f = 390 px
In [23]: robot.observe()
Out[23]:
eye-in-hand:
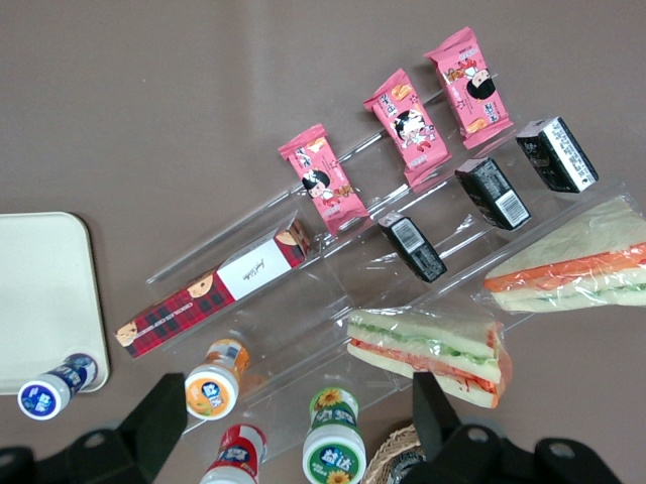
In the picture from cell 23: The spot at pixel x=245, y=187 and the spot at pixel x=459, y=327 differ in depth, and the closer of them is the spot at pixel x=459, y=327.
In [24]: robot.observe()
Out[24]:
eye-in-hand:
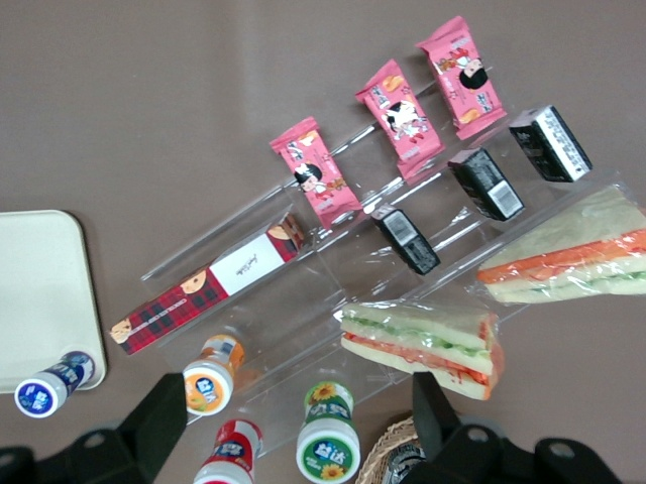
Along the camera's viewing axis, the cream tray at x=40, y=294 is 0.554 metres out.
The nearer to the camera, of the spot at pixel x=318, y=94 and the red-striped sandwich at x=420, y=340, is the red-striped sandwich at x=420, y=340.
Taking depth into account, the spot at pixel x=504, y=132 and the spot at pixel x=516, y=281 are 0.227 metres apart.
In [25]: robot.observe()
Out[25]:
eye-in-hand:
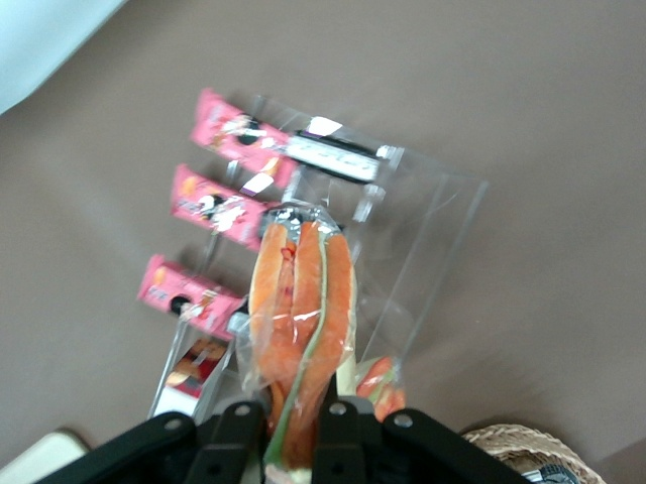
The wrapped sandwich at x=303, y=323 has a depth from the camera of 0.138 metres.
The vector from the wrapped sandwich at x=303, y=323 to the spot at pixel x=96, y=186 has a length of 0.484 metres.
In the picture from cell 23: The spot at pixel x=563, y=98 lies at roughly 0.494 metres from the camera.
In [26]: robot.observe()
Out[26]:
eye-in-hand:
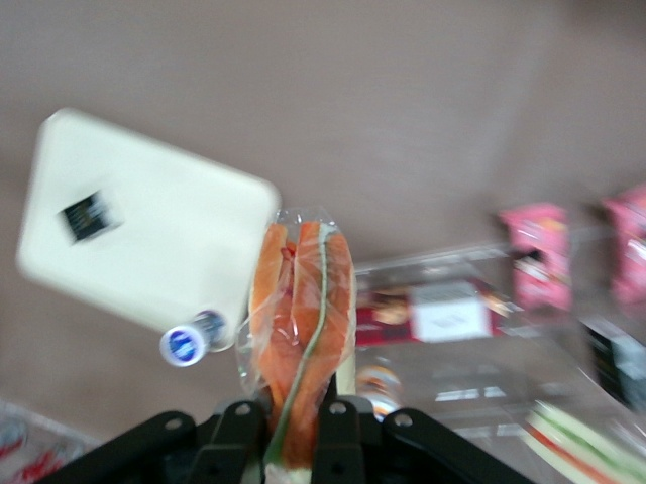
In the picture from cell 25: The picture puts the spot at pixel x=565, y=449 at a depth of 0.458 metres.
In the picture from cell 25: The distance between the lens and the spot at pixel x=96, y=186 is 0.507 metres.
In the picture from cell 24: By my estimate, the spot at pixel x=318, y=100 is 0.498 metres from the camera.
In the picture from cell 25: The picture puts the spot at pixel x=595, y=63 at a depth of 0.409 metres.
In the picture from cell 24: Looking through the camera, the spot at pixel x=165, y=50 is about 0.492 metres away.
